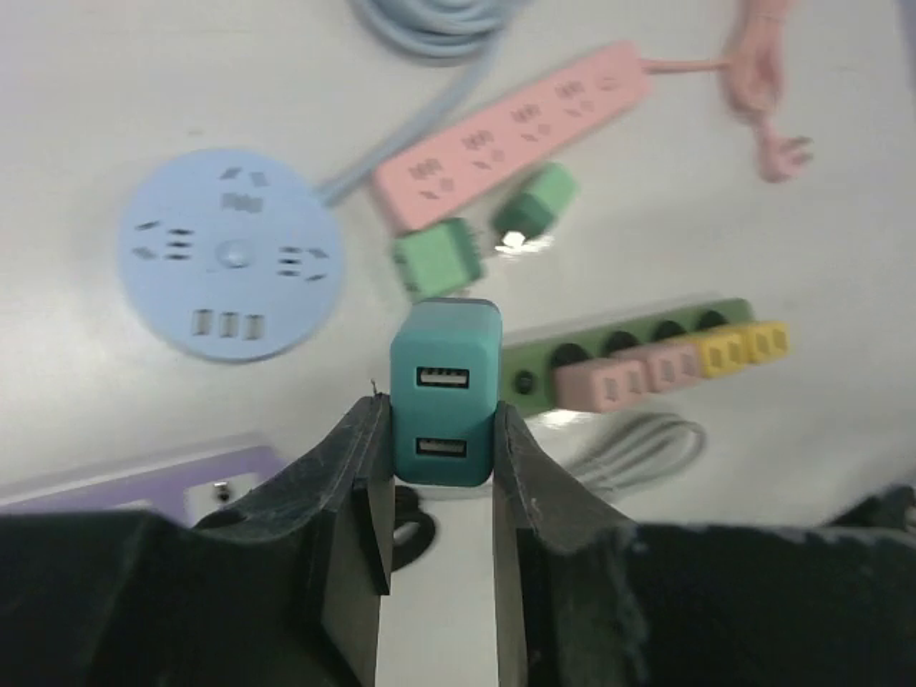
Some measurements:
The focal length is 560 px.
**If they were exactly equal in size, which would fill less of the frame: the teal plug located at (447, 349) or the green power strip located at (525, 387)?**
the green power strip

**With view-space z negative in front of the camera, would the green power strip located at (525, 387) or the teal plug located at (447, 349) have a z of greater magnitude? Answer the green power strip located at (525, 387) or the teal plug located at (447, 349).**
the green power strip

